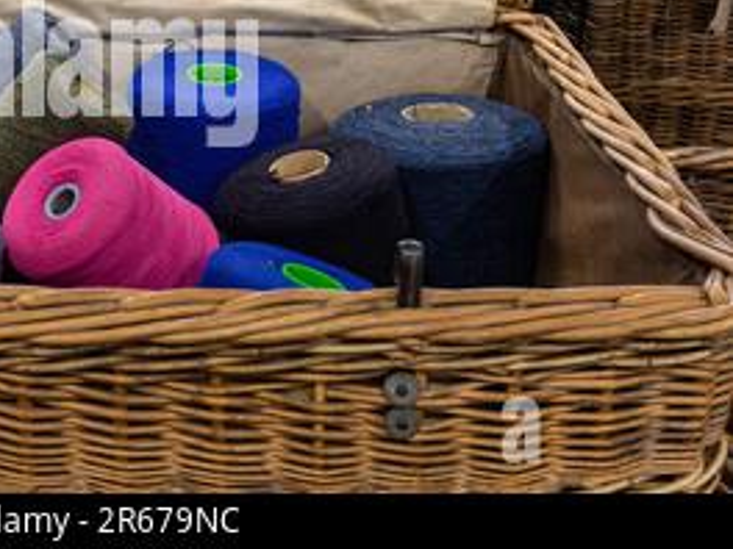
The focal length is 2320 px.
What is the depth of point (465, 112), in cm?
213.2
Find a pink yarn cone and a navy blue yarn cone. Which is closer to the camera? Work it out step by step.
Pink yarn cone: pixel (104, 223), depth ≈ 186.9 cm
Navy blue yarn cone: pixel (465, 181), depth ≈ 206.6 cm
Compare the depths: 186.9 < 206.6
Answer: pink yarn cone
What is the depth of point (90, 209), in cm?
187.6
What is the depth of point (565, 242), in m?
2.056
